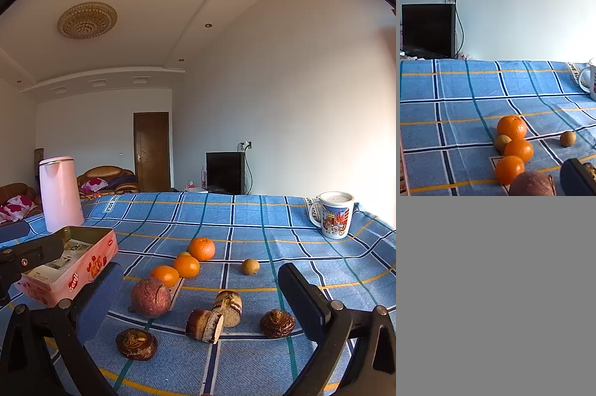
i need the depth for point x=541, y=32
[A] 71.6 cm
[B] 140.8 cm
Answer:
[B] 140.8 cm
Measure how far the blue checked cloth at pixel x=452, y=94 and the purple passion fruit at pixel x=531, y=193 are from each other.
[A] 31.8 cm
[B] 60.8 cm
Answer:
[A] 31.8 cm
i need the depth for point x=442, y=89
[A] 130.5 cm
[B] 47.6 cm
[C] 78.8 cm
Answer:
[B] 47.6 cm
